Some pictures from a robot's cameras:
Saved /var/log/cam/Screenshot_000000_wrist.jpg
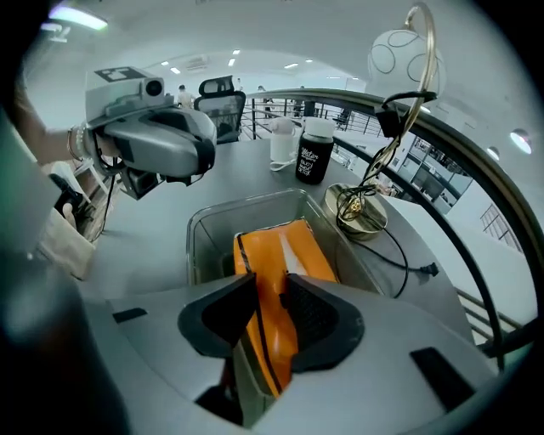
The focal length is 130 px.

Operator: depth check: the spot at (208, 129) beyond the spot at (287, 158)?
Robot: No.
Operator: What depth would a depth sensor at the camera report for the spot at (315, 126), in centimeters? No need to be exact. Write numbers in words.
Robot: Twenty-four centimetres.
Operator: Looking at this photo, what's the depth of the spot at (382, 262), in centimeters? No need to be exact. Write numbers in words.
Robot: Eighteen centimetres.
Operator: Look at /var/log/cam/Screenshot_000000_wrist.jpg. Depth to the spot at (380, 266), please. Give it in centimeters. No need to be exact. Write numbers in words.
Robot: Eighteen centimetres.
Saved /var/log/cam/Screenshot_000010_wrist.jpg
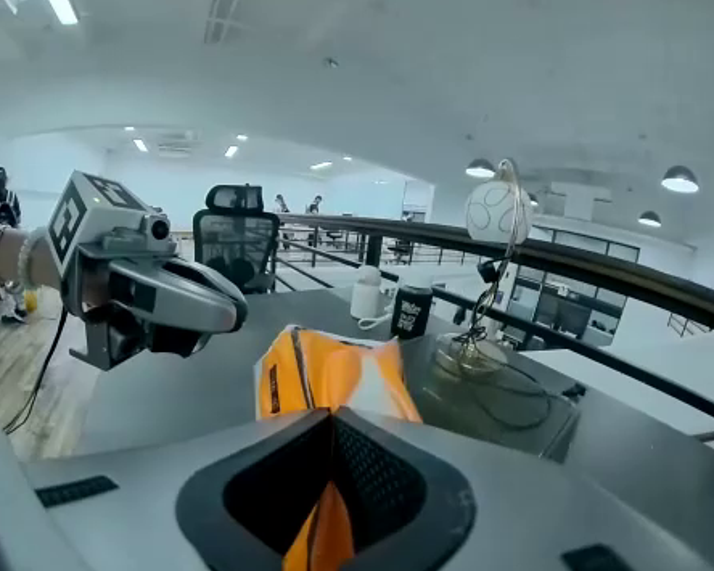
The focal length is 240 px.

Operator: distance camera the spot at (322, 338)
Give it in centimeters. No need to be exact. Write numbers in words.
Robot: Thirteen centimetres.
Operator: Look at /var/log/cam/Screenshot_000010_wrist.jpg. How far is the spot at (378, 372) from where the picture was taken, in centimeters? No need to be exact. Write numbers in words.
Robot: Thirteen centimetres.
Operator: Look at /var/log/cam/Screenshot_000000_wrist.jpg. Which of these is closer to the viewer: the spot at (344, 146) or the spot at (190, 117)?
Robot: The spot at (190, 117).
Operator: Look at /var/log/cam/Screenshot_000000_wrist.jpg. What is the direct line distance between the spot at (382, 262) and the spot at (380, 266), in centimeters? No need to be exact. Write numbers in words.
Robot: One centimetre.
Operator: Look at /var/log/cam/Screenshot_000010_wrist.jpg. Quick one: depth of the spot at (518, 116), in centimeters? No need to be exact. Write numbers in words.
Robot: Two hundred ninety-four centimetres.
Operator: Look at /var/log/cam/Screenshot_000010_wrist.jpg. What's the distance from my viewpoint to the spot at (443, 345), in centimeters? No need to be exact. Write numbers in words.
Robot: Forty-eight centimetres.
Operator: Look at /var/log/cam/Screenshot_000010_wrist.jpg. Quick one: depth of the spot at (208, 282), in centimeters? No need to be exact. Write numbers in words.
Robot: Eighteen centimetres.
